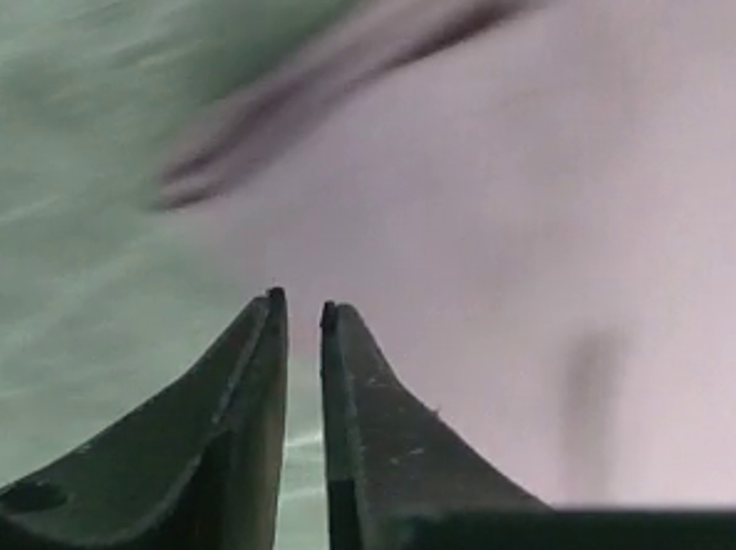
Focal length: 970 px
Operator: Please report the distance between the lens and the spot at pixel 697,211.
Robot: Approximately 22.9cm
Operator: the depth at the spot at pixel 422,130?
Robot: Approximately 19.3cm
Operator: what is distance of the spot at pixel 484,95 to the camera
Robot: Approximately 19.2cm
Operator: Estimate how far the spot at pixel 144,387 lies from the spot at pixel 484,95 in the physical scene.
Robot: Approximately 9.8cm
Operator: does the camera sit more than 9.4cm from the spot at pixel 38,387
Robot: Yes
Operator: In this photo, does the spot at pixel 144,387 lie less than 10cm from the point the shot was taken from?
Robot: No
